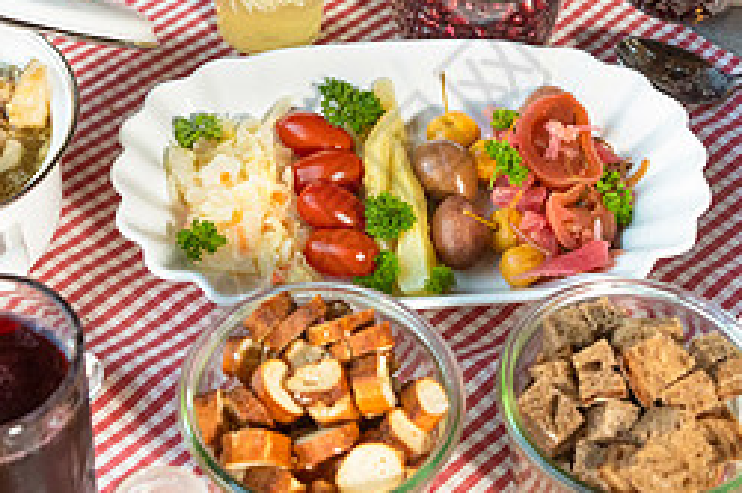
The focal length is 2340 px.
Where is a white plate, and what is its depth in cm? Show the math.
Pixel: (419, 105)
Edge pixels: (123, 141), (698, 141)
Apparent span = 698 − 123 = 575 px
Real span ≈ 27.6 cm
Distance = focal length × real span ÷ apparent span = 2340 × 27.6 ÷ 575 = 112.3 cm
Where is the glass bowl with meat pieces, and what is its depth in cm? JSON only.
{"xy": [319, 423], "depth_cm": 94.0}
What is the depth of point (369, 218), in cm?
105.2
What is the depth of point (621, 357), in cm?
95.5
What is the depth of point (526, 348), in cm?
97.6
